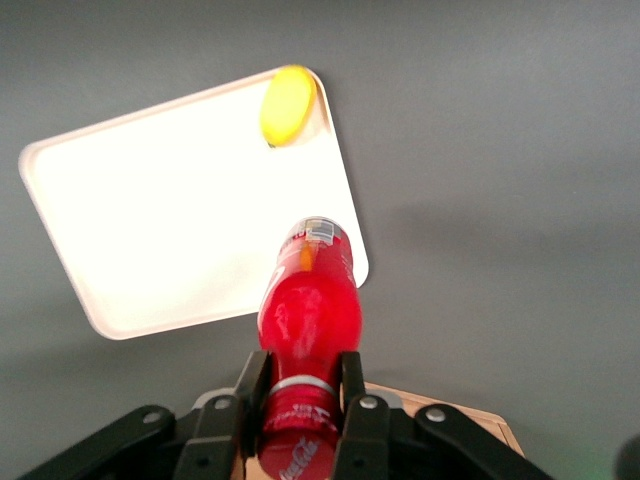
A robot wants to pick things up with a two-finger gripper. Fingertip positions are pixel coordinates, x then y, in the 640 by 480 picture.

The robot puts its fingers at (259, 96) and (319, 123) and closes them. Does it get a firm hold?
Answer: Yes

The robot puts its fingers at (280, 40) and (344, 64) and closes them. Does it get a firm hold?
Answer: No

